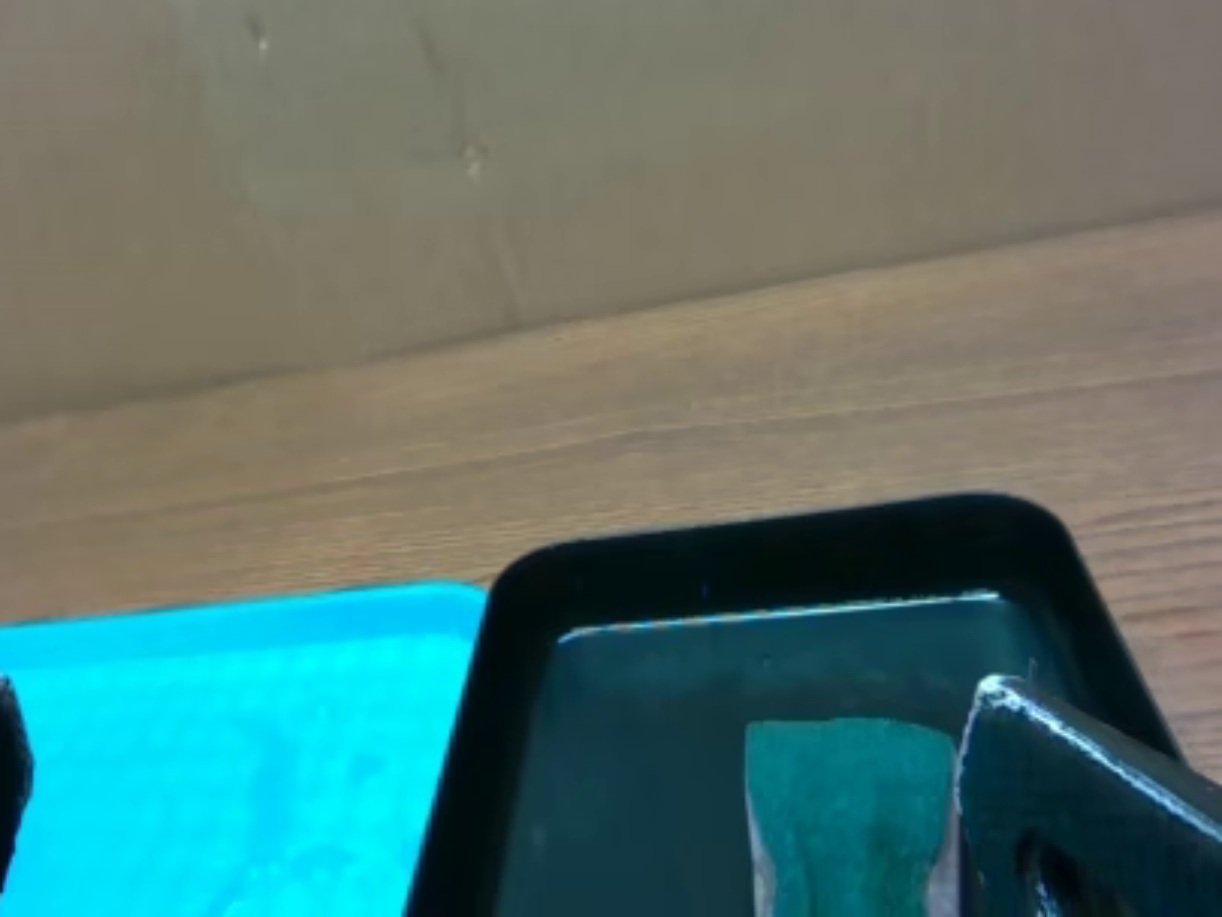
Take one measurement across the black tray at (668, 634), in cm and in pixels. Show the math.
Physical span ≈ 19.0 cm
Edge pixels: (447, 754), (1136, 671)
Span in the image = √((1136 − 447)² + (754 − 671)²) = 694 px
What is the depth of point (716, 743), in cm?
31.1
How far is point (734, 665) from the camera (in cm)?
33.7
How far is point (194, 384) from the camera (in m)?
0.743
